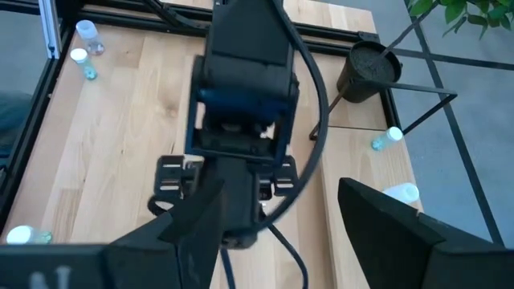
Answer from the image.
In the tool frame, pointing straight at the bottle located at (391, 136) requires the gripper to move down.
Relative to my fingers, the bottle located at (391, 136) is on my right.
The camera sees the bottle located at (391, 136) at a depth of 48 centimeters.
